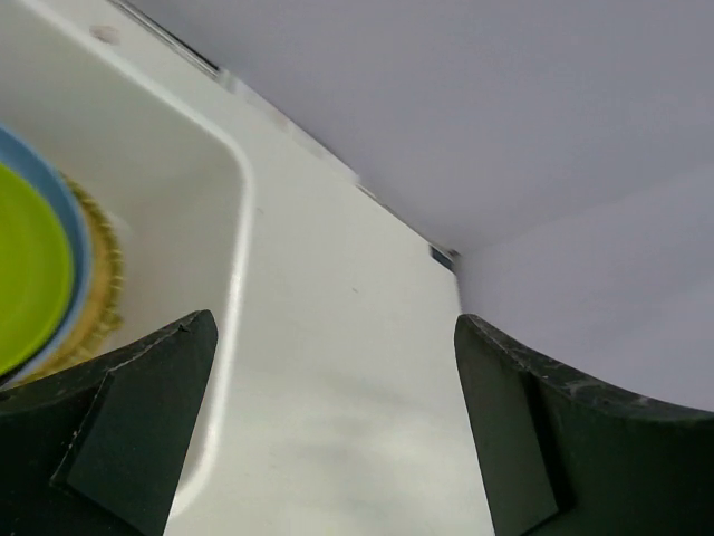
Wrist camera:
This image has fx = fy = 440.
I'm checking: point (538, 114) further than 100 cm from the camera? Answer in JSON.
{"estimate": false}
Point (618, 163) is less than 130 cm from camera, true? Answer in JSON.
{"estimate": true}
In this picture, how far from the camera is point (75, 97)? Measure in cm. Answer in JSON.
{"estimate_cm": 31.8}
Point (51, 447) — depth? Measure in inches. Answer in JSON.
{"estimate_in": 2.8}
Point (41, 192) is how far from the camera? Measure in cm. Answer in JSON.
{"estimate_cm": 30.8}
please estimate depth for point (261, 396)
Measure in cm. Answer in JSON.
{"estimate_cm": 50.3}
